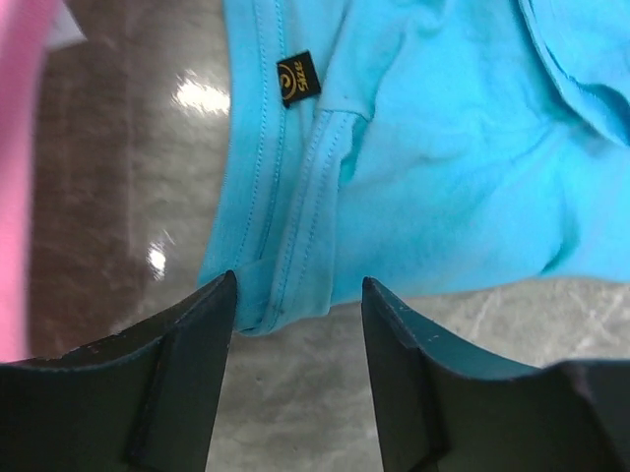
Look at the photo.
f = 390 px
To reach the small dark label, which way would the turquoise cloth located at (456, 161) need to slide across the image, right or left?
Left.
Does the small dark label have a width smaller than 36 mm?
Yes.
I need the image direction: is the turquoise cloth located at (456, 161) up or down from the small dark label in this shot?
Down.
